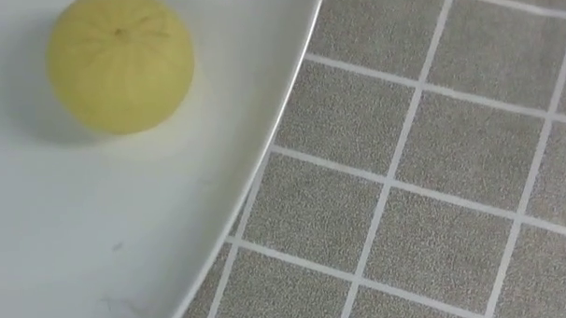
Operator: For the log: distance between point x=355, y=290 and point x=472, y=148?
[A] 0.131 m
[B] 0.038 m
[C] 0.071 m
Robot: C
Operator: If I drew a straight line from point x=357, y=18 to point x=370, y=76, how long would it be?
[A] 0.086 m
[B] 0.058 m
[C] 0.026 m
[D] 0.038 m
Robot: C
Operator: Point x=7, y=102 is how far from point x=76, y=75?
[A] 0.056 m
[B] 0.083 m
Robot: A
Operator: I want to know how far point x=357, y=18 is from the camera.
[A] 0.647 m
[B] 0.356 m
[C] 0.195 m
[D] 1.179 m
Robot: B
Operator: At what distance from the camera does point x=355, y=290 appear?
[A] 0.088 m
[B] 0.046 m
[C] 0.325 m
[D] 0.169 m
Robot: C
